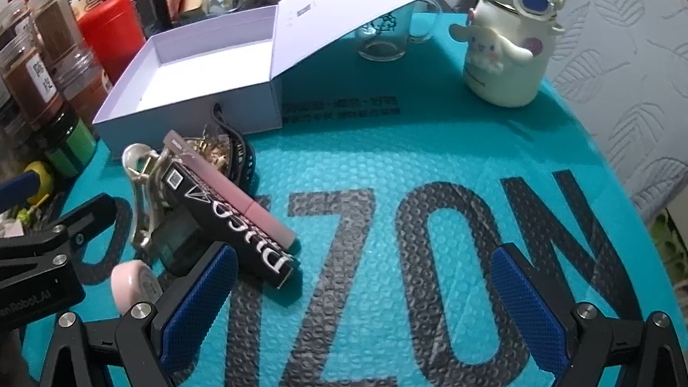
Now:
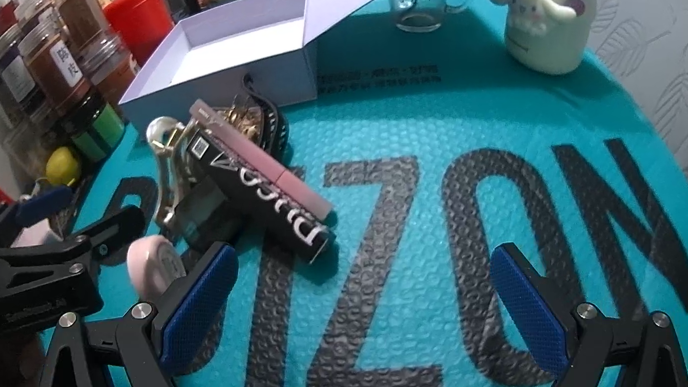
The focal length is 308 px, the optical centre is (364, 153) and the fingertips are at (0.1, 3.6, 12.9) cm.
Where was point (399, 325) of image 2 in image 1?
[357, 343]
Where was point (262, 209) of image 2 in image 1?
[233, 239]
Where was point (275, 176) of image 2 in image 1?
[244, 207]
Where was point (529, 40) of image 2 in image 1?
[486, 76]
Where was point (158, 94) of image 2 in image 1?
[131, 116]
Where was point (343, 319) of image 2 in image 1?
[308, 337]
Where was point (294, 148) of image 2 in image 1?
[260, 177]
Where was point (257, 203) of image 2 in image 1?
[229, 234]
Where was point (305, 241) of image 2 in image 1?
[273, 270]
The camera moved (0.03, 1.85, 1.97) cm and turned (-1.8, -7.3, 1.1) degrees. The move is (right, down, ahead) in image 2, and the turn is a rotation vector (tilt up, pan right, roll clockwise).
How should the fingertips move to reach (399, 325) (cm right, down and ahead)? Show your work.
Same point in image 1: (357, 343)
Lens distortion: too large to triangulate
Estimated depth ≈ 15.1 cm
Right of the camera ≈ 1.9 cm
Down from the camera ≈ 9.6 cm
Offset = (right, down, depth) − fingertips = (1.9, 9.6, 15.1) − (0.1, 3.6, 12.9) = (1.8, 6.0, 2.2) cm
Would closing now pinch that exact spot? no
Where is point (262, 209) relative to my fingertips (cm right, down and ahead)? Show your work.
Same point in image 1: (233, 239)
Lens distortion: too large to triangulate
Estimated depth ≈ 17.2 cm
Right of the camera ≈ -6.0 cm
Down from the camera ≈ 3.3 cm
Offset = (right, down, depth) − fingertips = (-6.0, 3.3, 17.2) − (0.1, 3.6, 12.9) = (-6.1, -0.3, 4.3) cm
Would closing now pinch that exact spot? no
